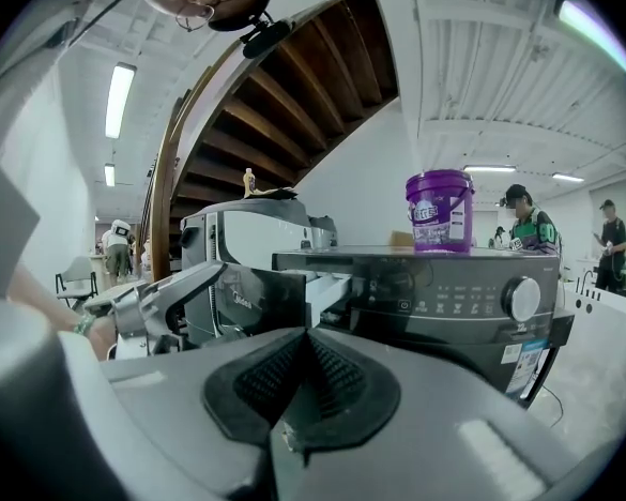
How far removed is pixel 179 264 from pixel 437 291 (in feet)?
6.871

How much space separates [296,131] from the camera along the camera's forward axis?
131.9 centimetres

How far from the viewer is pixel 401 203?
146.5 centimetres

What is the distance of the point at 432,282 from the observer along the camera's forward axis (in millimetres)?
202

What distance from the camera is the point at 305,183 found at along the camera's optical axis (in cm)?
188.3

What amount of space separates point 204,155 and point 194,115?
1.363 feet

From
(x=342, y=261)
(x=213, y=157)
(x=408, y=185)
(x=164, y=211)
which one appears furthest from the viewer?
(x=213, y=157)

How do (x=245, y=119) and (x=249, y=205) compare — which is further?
(x=245, y=119)

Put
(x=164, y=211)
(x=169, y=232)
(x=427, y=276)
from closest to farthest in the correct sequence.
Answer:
(x=427, y=276) < (x=164, y=211) < (x=169, y=232)

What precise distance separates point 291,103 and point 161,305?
1.541 metres

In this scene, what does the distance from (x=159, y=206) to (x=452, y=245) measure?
5.787 feet

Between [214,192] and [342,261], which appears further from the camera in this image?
[214,192]

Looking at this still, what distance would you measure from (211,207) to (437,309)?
2.808ft

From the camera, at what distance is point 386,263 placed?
23.5 cm

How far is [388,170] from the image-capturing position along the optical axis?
4.850 ft

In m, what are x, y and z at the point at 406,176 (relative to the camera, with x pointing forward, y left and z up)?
(1.426, -0.945, 0.748)

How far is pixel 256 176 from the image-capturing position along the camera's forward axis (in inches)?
64.24

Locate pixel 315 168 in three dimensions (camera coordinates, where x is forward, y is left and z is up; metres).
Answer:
(1.813, -0.030, 0.984)

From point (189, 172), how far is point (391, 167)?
187.4 cm

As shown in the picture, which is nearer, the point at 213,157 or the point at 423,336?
the point at 423,336

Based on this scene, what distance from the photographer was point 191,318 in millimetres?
703

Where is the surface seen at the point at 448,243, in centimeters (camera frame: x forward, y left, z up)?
(27.4, -27.6, 1.4)

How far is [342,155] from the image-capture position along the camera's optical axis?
165.4cm
